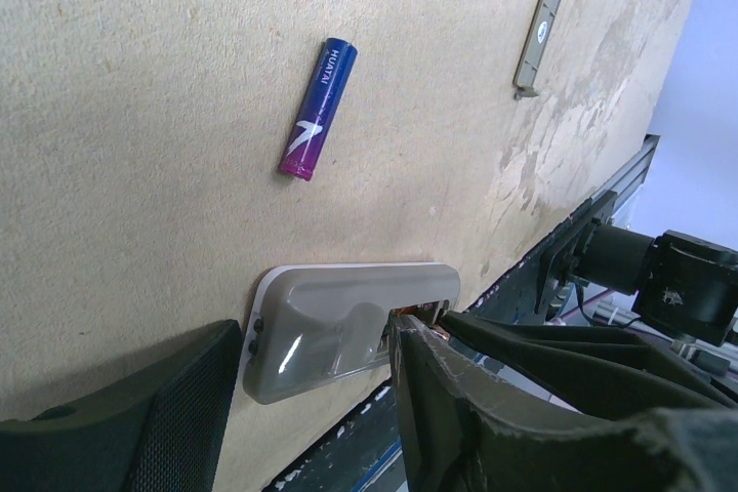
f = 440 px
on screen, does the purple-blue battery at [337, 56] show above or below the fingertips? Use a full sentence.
In the image, the purple-blue battery at [337, 56] is above the fingertips.
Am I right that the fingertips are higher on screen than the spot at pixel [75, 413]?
Yes.
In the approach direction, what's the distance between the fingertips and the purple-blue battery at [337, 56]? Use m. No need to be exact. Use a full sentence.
The approach depth from the fingertips to the purple-blue battery is about 0.05 m.
